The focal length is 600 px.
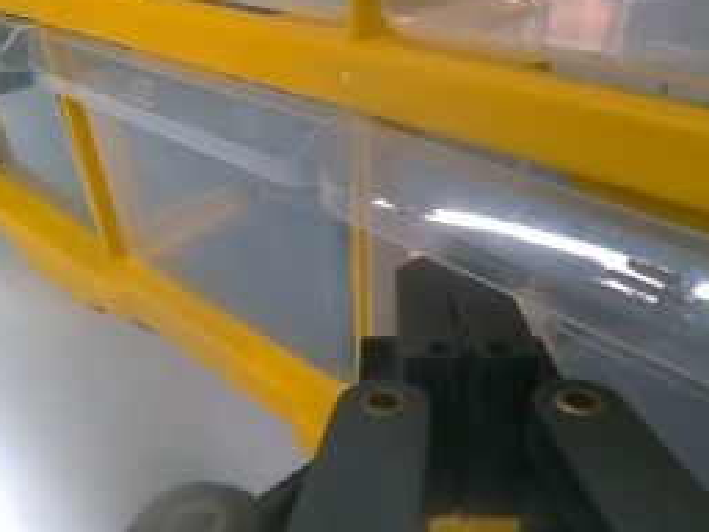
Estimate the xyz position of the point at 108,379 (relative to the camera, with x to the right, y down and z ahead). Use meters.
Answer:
(-0.082, 0.038, 0.205)

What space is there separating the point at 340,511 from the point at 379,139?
6.8 cm

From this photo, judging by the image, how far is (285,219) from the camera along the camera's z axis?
0.15 m

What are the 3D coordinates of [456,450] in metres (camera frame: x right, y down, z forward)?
(0.014, 0.025, 0.080)

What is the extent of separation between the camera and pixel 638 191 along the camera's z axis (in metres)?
0.08

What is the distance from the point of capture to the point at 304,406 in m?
0.16

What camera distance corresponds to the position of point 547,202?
72 millimetres

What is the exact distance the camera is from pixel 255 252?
6.52 inches

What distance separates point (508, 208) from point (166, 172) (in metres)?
0.13

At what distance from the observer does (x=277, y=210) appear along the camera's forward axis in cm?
15.1

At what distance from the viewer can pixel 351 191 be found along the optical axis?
11.3 cm

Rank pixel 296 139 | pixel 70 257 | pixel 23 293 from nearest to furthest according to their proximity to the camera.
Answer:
1. pixel 296 139
2. pixel 70 257
3. pixel 23 293

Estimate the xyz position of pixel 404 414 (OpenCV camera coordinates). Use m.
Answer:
(0.006, 0.017, 0.068)

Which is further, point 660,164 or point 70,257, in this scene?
point 70,257

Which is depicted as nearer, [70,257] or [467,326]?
[467,326]

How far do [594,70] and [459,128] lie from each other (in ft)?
0.07

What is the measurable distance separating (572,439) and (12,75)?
230 mm

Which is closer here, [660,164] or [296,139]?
[660,164]

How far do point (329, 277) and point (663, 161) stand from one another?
0.287 ft

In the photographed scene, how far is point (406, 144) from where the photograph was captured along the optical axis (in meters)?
0.10

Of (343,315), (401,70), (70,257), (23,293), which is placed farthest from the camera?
(23,293)

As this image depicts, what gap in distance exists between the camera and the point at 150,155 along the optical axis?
0.18m

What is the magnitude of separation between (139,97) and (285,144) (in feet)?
0.16
